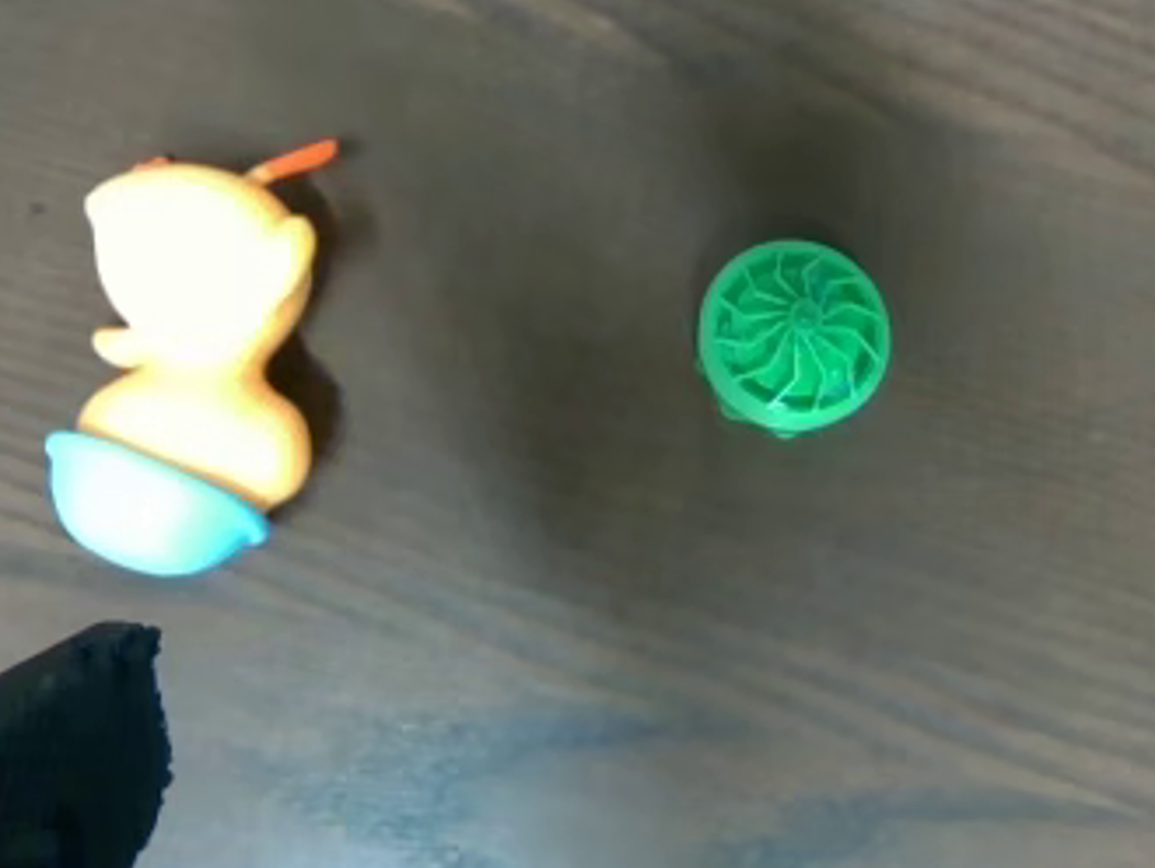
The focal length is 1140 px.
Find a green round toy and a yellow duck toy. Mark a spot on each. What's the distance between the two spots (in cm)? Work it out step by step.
Green round toy: at (796, 330), depth ≈ 30.0 cm
Yellow duck toy: at (180, 460), depth ≈ 26.2 cm
Offset in the image plane ≈ 14.8 cm
Depth offset = 30.0 - 26.2 = 3.8 cm
Distance = √(offset in the image plane² + depth offset²) = √(14.8² + 3.8²) = 15.3 cm
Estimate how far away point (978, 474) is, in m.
0.32
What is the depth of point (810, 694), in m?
0.30
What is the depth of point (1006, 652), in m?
0.31
